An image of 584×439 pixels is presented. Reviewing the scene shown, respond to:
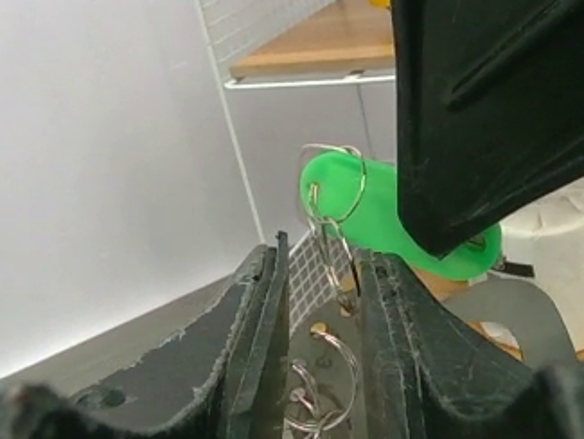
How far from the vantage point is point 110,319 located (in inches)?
28.07

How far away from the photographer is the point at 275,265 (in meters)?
0.133

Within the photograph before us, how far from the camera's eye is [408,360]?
0.088 meters

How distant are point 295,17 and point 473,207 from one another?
0.510 meters

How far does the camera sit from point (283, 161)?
0.724 metres

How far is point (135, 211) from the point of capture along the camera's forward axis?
691 mm

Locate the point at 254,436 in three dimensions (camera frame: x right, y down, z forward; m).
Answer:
(-0.004, 0.026, 0.086)

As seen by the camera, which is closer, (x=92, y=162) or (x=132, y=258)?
(x=92, y=162)

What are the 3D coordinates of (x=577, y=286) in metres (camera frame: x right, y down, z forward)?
(0.193, 0.046, 0.465)

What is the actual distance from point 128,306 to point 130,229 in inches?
3.18

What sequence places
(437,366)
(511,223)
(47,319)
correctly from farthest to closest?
(47,319) → (511,223) → (437,366)

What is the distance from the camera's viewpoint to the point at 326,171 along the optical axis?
0.527ft

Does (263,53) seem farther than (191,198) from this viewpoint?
No

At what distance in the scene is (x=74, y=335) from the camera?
70.3 centimetres

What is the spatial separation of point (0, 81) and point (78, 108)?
66 millimetres

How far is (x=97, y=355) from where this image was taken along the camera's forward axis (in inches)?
26.12

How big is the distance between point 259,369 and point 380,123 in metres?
0.604

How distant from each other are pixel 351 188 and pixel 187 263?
586 millimetres

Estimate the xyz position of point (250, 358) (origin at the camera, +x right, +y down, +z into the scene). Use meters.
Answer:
(-0.005, 0.018, 0.091)

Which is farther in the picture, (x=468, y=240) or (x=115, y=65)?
(x=115, y=65)

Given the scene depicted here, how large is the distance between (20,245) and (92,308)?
0.094 meters

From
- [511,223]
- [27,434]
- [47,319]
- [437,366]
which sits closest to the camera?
[27,434]

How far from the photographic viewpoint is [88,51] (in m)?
0.626
